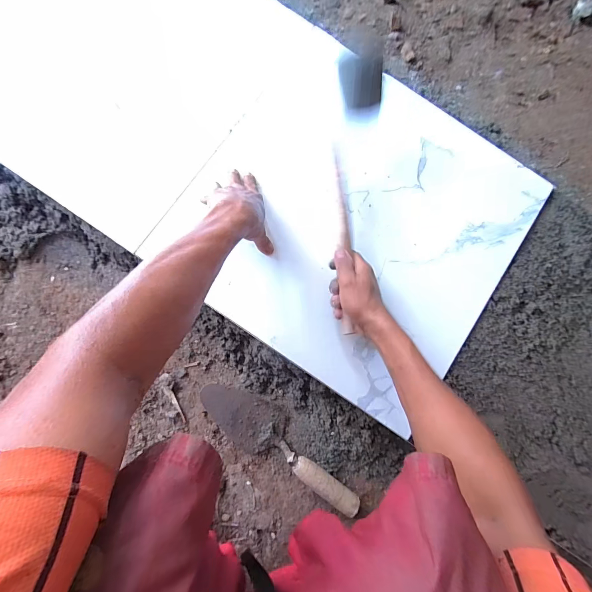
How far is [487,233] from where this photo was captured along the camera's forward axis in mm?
527

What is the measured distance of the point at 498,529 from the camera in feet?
0.890

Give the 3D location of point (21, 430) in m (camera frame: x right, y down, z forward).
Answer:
(-0.130, 0.064, 0.151)

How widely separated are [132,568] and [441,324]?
47.5 cm

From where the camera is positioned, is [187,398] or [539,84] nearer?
[187,398]

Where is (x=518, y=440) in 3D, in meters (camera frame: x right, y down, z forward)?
(0.350, 0.228, 0.501)

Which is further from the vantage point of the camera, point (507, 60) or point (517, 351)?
point (507, 60)

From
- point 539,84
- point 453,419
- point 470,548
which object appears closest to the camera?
point 470,548

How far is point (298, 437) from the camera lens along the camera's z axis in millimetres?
533

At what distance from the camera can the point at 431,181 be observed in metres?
0.534

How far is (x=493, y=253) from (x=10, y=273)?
2.606ft

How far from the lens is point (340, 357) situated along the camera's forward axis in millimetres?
491

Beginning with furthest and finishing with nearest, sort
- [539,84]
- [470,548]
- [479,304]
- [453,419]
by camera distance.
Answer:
[539,84], [479,304], [453,419], [470,548]

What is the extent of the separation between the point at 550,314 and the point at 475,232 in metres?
0.183

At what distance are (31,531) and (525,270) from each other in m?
0.649

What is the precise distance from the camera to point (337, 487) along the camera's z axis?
495 millimetres

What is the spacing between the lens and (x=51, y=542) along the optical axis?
12.6 cm

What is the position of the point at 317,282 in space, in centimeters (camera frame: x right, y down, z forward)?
(3.3, -2.1, 48.9)

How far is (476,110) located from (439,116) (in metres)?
0.174

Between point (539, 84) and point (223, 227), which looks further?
point (539, 84)

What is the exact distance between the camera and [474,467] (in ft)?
0.979

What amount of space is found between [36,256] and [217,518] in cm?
51.6

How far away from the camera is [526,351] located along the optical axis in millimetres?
513
